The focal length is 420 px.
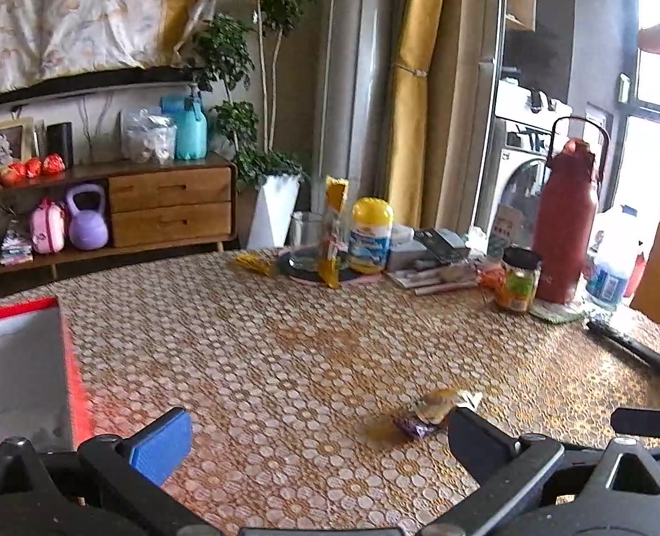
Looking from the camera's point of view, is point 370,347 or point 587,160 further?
point 587,160

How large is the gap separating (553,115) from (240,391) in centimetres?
209.3

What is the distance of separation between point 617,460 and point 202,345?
42.1 cm

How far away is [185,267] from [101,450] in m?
0.570

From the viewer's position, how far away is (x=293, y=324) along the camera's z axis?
49.3cm

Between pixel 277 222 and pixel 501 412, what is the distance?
1.505 meters

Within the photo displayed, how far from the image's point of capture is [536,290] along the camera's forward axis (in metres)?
0.557

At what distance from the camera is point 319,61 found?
1.669m

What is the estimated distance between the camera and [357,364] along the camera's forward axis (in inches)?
16.78

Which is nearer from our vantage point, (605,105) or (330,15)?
(330,15)

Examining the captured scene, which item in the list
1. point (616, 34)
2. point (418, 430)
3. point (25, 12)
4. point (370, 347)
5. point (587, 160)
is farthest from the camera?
point (616, 34)

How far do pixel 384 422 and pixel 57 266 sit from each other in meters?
1.692

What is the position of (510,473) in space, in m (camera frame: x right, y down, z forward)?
(0.038, 0.042, 0.074)

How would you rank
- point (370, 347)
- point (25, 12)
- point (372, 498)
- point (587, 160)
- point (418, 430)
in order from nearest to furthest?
point (372, 498) → point (418, 430) → point (370, 347) → point (587, 160) → point (25, 12)

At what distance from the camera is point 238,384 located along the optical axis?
380 mm

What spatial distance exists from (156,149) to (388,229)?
1.199 meters

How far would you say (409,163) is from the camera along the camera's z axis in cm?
168.8

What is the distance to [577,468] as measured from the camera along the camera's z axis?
0.248ft

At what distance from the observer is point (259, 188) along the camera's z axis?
5.396 feet

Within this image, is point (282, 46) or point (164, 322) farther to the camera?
point (282, 46)

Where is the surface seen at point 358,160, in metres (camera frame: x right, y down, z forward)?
(0.119, -0.456, 1.736)

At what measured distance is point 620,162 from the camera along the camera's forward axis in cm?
223.2

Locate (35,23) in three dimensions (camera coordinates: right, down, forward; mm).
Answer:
(-1181, -1051, 1176)
